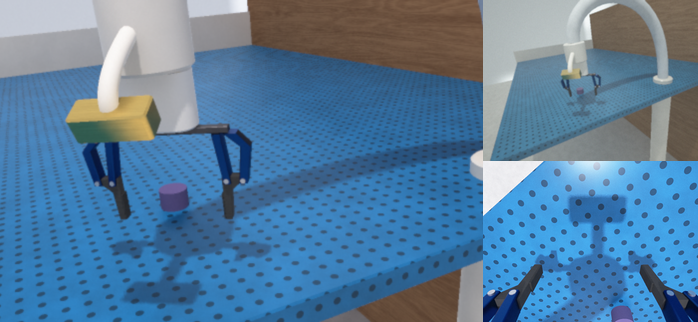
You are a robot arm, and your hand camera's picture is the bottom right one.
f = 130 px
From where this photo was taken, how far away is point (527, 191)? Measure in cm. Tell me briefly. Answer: About 15.3 centimeters from the camera.
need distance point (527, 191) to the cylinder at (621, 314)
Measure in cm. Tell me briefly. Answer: Approximately 22.3 centimeters.
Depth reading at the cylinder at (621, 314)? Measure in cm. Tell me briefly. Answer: Around 21.6 centimeters.
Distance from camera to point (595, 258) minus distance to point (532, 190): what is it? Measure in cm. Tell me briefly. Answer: Roughly 3.8 centimeters.
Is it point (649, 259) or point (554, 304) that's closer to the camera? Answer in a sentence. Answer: It's point (649, 259).
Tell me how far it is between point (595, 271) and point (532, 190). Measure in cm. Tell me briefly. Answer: Around 13.6 centimeters.
